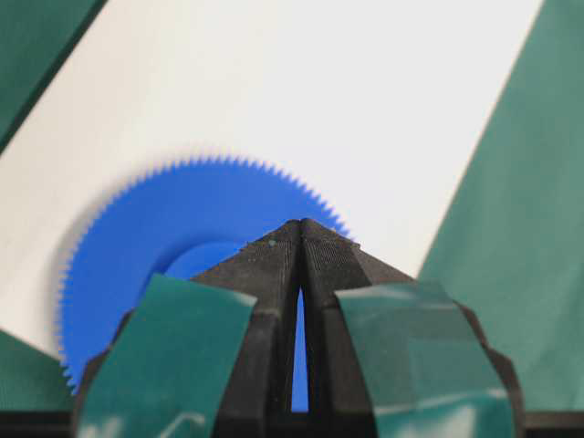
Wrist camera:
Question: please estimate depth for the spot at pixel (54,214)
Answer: The z-distance from the camera to the spot at pixel (54,214) is 10.7 in.

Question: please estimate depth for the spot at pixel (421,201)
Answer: The z-distance from the camera to the spot at pixel (421,201) is 12.0 in.

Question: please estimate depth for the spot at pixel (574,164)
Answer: The z-distance from the camera to the spot at pixel (574,164) is 13.1 in.

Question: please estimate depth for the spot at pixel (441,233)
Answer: The z-distance from the camera to the spot at pixel (441,233) is 12.1 in.

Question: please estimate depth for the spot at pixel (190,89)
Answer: The z-distance from the camera to the spot at pixel (190,89) is 11.6 in.

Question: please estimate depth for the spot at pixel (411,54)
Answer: The z-distance from the camera to the spot at pixel (411,54) is 12.6 in.

